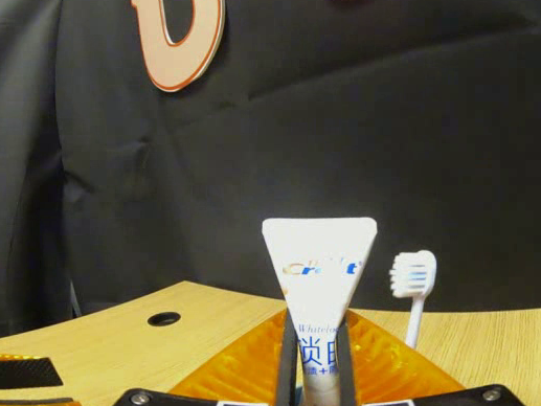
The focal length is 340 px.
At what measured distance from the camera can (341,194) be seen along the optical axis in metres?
0.326

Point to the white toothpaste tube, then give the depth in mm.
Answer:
[319,285], 142 mm

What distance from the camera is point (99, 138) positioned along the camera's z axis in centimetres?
62.5

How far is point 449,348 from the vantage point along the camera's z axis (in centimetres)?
23.8

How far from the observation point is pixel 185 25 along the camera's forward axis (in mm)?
408

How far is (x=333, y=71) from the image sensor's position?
284 millimetres

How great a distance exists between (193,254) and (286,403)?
20.21 inches

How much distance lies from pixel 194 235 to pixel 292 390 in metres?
0.477

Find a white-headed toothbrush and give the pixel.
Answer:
(412,276)

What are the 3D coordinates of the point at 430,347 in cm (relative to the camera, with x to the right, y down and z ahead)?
(13.5, 15.1, 25.0)

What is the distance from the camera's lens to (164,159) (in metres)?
0.541

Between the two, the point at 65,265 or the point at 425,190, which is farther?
the point at 65,265

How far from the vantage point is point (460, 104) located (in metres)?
0.220

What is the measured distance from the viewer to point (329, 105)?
0.300 m

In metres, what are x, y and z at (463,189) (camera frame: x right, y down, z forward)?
(0.156, -0.009, 0.244)

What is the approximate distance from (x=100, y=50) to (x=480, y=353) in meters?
0.832

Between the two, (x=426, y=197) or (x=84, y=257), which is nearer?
(x=426, y=197)

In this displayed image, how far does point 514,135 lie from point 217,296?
46.7cm

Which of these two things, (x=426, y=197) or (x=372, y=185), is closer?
(x=426, y=197)
